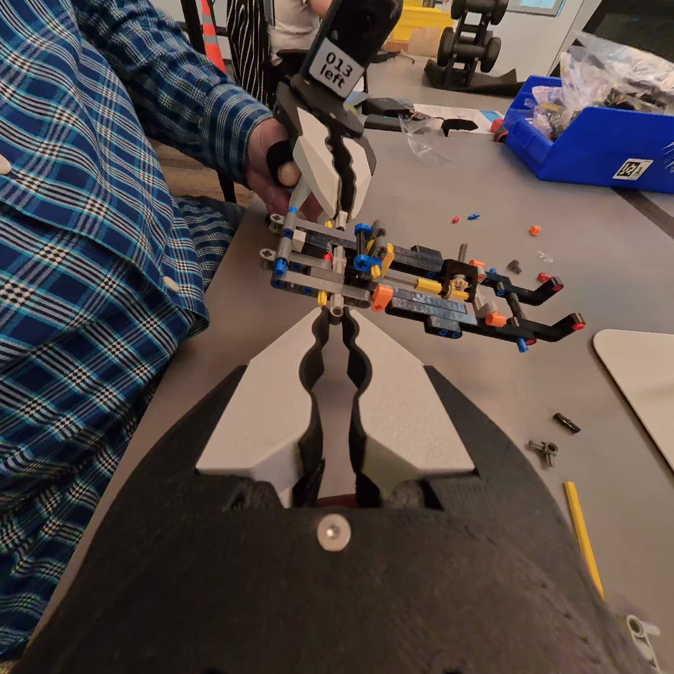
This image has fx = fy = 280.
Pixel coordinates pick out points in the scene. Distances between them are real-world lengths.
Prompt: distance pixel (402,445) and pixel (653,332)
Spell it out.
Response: Three hundred fifty millimetres.

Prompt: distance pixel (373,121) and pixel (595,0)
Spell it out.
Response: Five thousand one hundred sixty-seven millimetres.

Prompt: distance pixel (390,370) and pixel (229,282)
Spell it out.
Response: Two hundred twenty-five millimetres.

